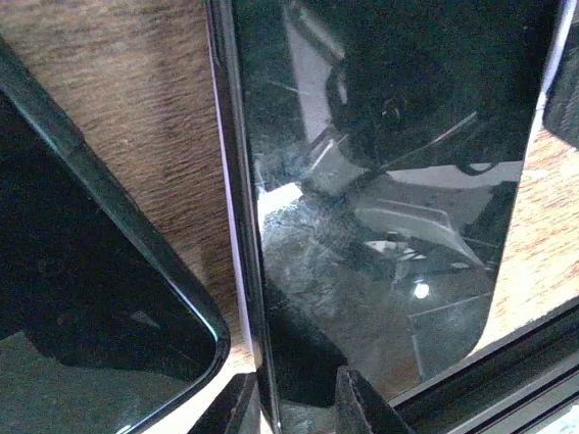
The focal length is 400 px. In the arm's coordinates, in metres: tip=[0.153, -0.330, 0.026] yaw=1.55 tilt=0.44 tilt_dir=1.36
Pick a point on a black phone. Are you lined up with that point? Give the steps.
Black phone: at (94, 332)
Going straight down, the gripper lands at: (292, 385)
Offset right in the picture ≈ -0.038 m
Offset up in the picture ≈ 0.028 m
Picture right, in the arm's axes = (cos(yaw), sin(yaw)) = (cos(1.55), sin(1.55)) = (0.021, 1.000)
Picture up, in the arm's axes = (-sin(yaw), cos(yaw)) = (-1.000, 0.021)
Move = offset right × picture right + offset up × picture up = -0.038 × (0.021, 1.000) + 0.028 × (-1.000, 0.021) = (-0.029, -0.037) m
Goal = tip + move = (0.153, -0.330) + (-0.029, -0.037) = (0.124, -0.367) m
Distance to move = √((-0.029)² + (-0.037)²) = 0.047 m
Lined up (within 0.02 m)? 0.047 ≥ 0.02, so no
